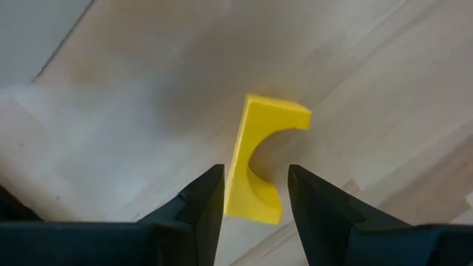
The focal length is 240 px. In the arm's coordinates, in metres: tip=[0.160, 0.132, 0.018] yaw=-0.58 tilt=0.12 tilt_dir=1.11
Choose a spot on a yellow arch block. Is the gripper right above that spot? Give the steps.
Yellow arch block: pixel (273, 115)
Spot straight below the gripper: (256, 153)
Gap right in the image ≈ 0.006 m
Gap up in the image ≈ 0.028 m
Image right, in the arm's axes = (cos(yaw), sin(yaw)) = (cos(-0.58), sin(-0.58)) = (0.836, -0.548)
Image up, in the arm's axes = (-sin(yaw), cos(yaw)) = (0.548, 0.836)
Move = gap right * image right + gap up * image up = 0.006 * (0.836, -0.548) + 0.028 * (0.548, 0.836) = (0.020, 0.020) m
New position = tip + move = (0.160, 0.132) + (0.020, 0.020) = (0.180, 0.152) m
Length of the move = sqrt(0.020^2 + 0.020^2) = 0.028 m
Lined up (within 0.02 m)? 0.028 >= 0.02, so no
